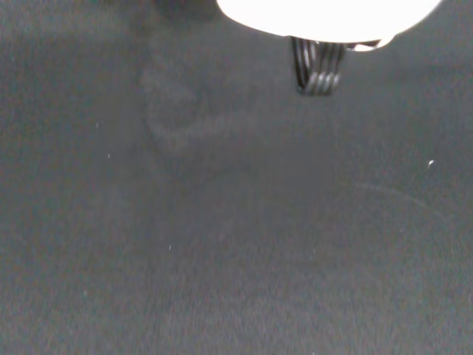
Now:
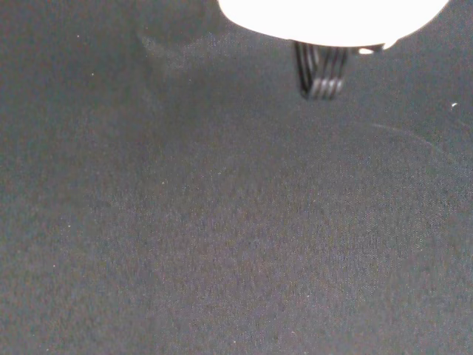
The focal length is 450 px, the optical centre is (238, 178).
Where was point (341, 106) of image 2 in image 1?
[328, 170]
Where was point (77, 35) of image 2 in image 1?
[97, 125]
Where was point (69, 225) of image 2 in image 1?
[86, 294]
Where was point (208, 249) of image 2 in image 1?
[214, 311]
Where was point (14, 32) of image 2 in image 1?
[44, 125]
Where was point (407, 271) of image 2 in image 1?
[409, 325]
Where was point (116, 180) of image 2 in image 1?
[128, 249]
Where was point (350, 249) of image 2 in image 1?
[351, 305]
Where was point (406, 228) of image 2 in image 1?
[402, 282]
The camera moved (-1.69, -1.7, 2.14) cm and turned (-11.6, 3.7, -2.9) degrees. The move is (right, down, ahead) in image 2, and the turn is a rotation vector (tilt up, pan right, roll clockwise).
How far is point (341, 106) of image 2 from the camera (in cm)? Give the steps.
In image 1: (328, 170)
Lens distortion: small
Without the rotation = (328, 170) rotated by (11.6, -3.7, 2.9) degrees = (302, 82)
Disparity in x = 302 - 341 = -39 px
Pixels from centre = 302 - 238 = 64 px
Depth = (focal length · move right - pixels from centre · move ahead) / disparity = (450 · (-1.69) - 64 · 2.14) / (-39) = (-760.5 - 136.96) / (-39) = -897.46 / (-39) = 23.0 cm
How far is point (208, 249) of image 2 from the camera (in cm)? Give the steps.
In image 1: (214, 311)
Lens distortion: small
Without the rotation = (214, 311) rotated by (11.6, -3.7, 2.9) degrees = (182, 215)
Disparity in y = 215 - 249 = -34 px
Pixels from centre = 215 - 178 = 37 px
Depth = (focal length · move down - pixels from centre · move ahead) / disparity = (450 · (-1.7) - 37 · 2.14) / (-34) = (-765 - 79.18) / (-34) = -844.18 / (-34) = 24.8 cm
